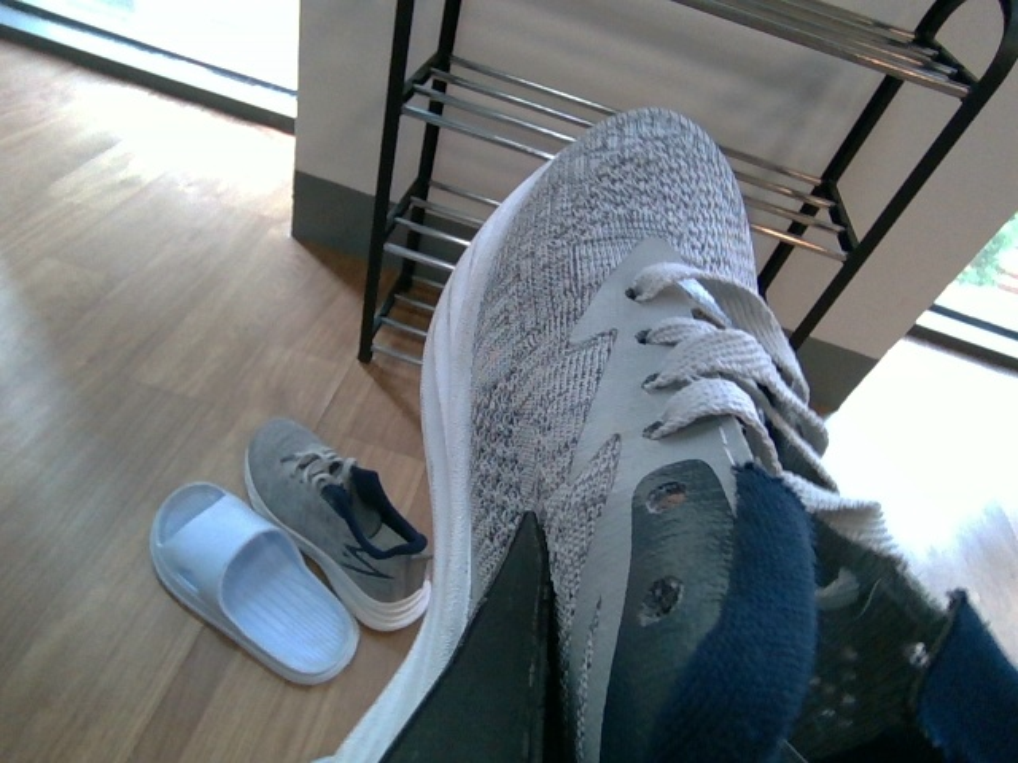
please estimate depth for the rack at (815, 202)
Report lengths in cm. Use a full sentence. The distance between the lens and the rack at (815, 202) is 74.2 cm.
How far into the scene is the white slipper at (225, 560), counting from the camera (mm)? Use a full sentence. The white slipper at (225, 560) sits 589 mm from the camera.
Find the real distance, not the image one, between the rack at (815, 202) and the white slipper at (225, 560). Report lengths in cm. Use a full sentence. From the rack at (815, 202) to the white slipper at (225, 560) it is 74.8 cm.
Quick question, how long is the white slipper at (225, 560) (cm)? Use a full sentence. The length of the white slipper at (225, 560) is about 24.7 cm.
